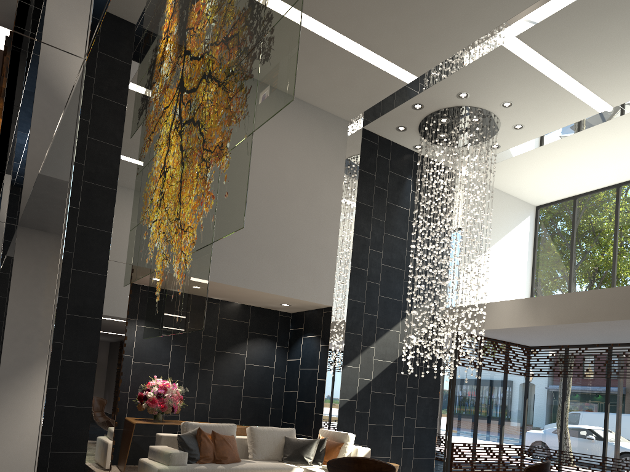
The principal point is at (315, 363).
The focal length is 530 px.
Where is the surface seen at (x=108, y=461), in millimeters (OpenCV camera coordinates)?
(-2612, 1249, 6714)

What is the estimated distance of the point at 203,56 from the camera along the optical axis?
399 cm

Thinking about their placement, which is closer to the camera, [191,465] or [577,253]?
[191,465]

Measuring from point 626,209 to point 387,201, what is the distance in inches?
186

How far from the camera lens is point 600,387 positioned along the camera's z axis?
1014 centimetres

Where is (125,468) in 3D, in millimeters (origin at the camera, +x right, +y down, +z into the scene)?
(-2799, 1551, 7850)

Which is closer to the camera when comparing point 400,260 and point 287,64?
point 287,64

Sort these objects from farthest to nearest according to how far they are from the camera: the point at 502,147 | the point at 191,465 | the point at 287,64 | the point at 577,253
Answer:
the point at 577,253 > the point at 502,147 > the point at 191,465 > the point at 287,64

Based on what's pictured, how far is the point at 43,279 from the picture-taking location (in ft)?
7.96

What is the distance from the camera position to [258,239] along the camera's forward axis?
7917 millimetres

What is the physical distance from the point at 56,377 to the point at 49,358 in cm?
438

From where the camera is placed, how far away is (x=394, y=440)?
9397mm

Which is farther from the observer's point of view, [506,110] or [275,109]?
[506,110]

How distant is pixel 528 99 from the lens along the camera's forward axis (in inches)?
308

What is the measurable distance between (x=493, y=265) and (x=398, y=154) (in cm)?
312

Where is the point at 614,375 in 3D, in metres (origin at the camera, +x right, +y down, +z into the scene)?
(5.58, 0.22, 9.87)

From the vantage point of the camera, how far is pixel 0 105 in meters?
2.34

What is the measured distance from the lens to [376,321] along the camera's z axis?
9.18m

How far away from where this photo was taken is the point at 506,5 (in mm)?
6049

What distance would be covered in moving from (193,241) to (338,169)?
18.6 ft

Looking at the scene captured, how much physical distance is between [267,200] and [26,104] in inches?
228

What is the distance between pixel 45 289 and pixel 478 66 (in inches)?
272

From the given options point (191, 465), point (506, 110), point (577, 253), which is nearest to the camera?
point (191, 465)
